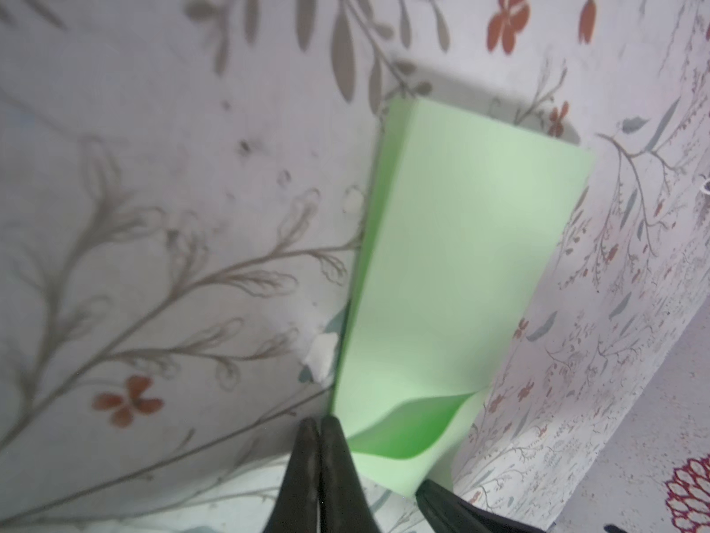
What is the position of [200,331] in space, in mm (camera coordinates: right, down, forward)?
(-34, 13, 62)

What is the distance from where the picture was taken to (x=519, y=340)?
16.8cm

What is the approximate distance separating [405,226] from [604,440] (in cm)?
67.5

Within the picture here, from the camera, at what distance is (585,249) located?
0.172 metres

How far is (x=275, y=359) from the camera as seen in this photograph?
0.076 m

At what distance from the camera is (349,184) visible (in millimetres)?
70

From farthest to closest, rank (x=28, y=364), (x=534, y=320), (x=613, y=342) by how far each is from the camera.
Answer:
(x=613, y=342), (x=534, y=320), (x=28, y=364)

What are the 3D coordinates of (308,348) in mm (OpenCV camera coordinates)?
(-13, 21, 82)

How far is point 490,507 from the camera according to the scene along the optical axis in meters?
0.279

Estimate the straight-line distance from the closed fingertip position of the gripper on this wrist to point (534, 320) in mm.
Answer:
132

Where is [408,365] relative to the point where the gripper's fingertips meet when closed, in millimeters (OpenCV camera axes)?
(30, -17, 15)

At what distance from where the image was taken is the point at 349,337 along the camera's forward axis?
89mm

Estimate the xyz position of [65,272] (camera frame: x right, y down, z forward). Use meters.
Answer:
(-0.048, 0.001, 0.044)

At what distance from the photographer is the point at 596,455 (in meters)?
0.575

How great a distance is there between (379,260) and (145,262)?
55 millimetres

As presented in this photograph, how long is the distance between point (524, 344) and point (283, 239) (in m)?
0.159

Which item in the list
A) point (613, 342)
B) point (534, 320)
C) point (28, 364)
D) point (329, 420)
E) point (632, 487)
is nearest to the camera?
point (28, 364)

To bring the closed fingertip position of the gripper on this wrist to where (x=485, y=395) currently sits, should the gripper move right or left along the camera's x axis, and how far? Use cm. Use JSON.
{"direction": "right", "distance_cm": 7.6}

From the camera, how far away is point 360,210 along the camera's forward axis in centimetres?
7.5

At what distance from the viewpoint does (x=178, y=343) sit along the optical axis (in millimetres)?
60

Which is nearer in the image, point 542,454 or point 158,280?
point 158,280

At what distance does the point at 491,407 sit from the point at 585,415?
0.259 m

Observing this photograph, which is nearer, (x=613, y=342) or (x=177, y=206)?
(x=177, y=206)

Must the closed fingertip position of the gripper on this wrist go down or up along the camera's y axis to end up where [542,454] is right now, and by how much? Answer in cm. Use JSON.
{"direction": "down", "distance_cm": 12.1}

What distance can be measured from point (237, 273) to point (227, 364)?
0.022 meters

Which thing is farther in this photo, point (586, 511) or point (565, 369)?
point (586, 511)
